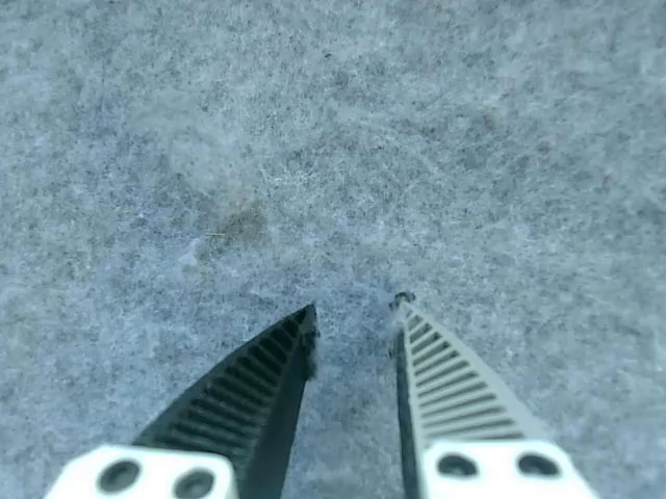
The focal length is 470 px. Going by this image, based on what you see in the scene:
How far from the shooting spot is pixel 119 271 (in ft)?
0.48

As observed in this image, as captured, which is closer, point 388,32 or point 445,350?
point 445,350

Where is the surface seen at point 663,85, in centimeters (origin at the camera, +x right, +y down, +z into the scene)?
(8.5, -4.2, 12.0)

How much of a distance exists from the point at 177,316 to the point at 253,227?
0.04 m

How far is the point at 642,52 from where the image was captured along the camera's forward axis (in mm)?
122

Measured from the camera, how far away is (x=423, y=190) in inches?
5.14

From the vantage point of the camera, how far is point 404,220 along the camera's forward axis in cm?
13.1

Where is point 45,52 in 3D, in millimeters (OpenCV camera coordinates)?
(-97, -66, 159)

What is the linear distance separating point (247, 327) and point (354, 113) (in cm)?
7.0

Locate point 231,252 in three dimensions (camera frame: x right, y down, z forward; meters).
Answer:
(-0.030, 0.001, 0.140)

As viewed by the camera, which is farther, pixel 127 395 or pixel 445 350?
pixel 127 395

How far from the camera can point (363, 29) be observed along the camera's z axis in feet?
0.45

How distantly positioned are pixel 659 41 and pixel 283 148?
4.09 inches

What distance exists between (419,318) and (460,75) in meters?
0.07

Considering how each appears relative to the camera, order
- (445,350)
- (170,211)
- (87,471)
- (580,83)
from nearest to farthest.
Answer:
1. (87,471)
2. (445,350)
3. (580,83)
4. (170,211)

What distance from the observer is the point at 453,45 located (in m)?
0.13

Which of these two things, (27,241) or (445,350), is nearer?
(445,350)

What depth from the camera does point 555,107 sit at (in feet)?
0.41

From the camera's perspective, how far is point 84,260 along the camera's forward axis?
150 millimetres

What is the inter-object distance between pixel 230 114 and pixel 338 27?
0.04 meters

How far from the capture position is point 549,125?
125mm

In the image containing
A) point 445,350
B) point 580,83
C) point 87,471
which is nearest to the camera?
point 87,471

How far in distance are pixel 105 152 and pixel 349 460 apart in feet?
0.39
